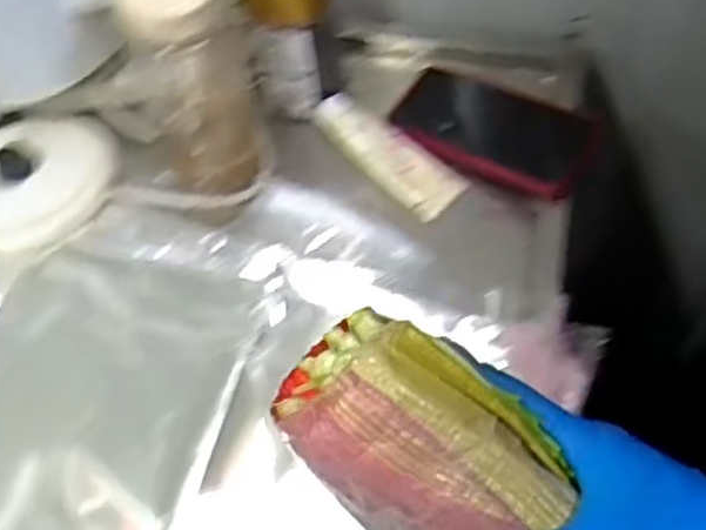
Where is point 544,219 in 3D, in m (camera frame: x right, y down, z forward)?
(0.148, -0.035, 0.677)

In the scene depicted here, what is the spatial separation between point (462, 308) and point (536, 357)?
0.07 metres

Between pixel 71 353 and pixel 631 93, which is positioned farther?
pixel 631 93

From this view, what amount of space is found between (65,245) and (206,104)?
6.03 inches

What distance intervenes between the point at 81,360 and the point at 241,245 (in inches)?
5.55

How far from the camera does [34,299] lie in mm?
650

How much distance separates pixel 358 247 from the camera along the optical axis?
2.183 feet

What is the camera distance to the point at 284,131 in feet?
2.53

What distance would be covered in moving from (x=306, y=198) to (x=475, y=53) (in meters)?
0.22

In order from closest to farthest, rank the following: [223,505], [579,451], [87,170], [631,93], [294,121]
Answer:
[579,451], [223,505], [87,170], [294,121], [631,93]

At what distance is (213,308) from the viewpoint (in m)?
0.62

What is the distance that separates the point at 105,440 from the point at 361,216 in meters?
0.25

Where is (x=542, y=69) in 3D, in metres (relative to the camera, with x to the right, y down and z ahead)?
(0.168, -0.173, 0.778)

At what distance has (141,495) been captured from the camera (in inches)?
22.08

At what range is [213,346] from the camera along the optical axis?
607mm

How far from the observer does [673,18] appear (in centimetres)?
78.9

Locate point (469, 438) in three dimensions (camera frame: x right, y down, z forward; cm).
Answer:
(4.8, 7.2, 36.5)

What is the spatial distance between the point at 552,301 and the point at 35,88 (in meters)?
0.47

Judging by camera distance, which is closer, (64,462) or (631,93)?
(64,462)

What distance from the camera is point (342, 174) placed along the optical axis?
788 mm

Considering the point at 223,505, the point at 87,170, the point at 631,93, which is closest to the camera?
the point at 223,505

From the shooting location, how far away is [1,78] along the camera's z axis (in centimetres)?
73.3

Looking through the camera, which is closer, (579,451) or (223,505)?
(579,451)
